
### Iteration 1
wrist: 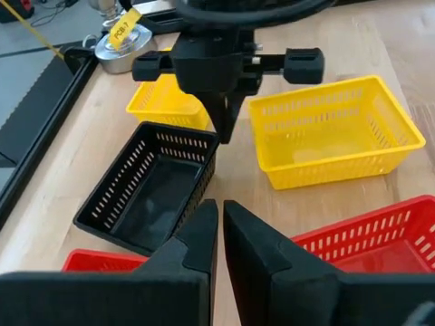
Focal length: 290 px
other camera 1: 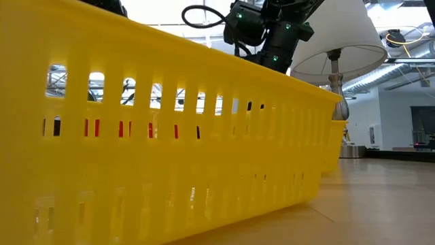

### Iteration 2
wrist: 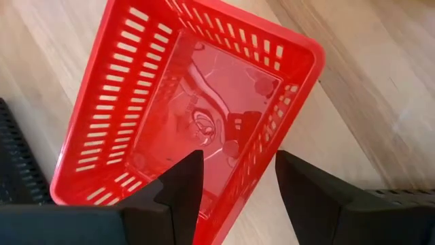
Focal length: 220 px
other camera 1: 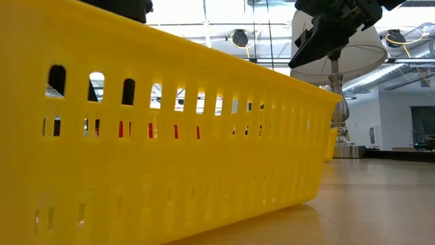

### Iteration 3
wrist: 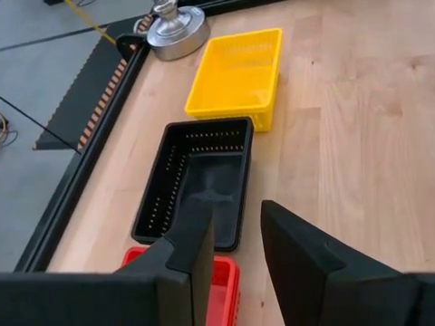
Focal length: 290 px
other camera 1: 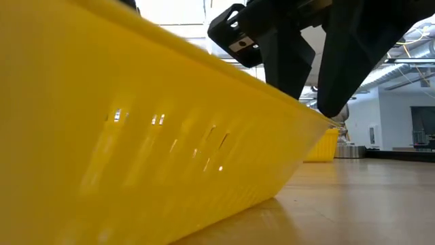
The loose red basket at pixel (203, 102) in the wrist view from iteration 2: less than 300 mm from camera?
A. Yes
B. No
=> A.
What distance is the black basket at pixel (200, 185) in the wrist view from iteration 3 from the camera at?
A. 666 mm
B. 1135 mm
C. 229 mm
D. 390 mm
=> D.
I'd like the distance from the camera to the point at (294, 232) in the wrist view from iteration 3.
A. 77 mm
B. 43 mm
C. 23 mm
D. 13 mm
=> A.
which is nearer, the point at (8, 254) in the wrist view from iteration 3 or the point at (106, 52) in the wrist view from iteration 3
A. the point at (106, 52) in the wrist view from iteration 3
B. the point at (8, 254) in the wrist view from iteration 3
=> B.
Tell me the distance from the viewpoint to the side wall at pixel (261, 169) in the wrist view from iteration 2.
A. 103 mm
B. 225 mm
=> A.
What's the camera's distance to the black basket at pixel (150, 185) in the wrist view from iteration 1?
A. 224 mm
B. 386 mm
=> B.
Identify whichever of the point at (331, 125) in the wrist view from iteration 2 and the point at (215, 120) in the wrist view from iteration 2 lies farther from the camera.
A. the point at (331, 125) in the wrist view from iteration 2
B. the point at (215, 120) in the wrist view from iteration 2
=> B.
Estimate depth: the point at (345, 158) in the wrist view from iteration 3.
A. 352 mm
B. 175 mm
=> A.
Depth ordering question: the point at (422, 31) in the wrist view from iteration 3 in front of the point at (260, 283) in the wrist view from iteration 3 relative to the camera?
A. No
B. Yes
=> A.
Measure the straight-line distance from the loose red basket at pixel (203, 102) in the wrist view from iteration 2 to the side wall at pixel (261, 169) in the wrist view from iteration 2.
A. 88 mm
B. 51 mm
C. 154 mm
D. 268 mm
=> A.
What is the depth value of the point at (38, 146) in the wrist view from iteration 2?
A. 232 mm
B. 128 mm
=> A.
